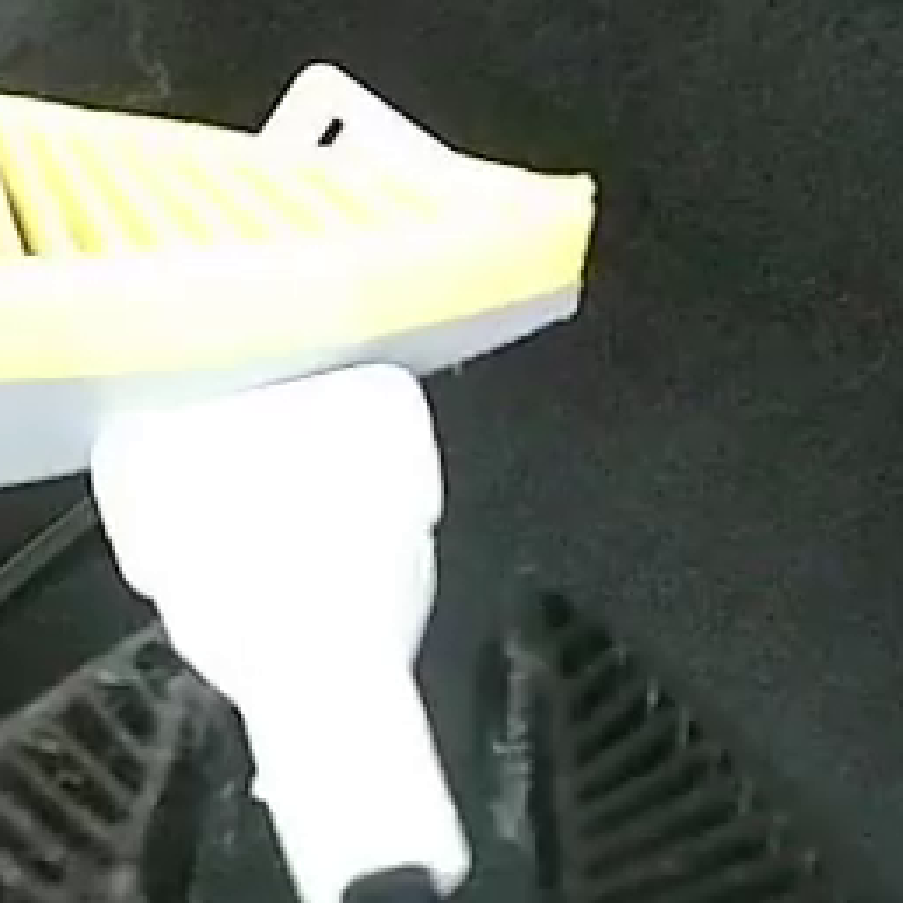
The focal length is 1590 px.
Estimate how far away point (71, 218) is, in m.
0.108
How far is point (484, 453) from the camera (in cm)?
26.5
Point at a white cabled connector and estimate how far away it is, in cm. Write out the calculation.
Location: (274, 512)
Endpoints: (250, 394), (355, 880)
Apparent span = sqrt((355 - 250)^2 + (880 - 394)^2) = 497 px
Actual span: about 3.5 cm
Depth = focal length * actual span / apparent span = 1590 * 3.5 / 497 = 11.2 cm
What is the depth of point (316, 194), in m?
0.116
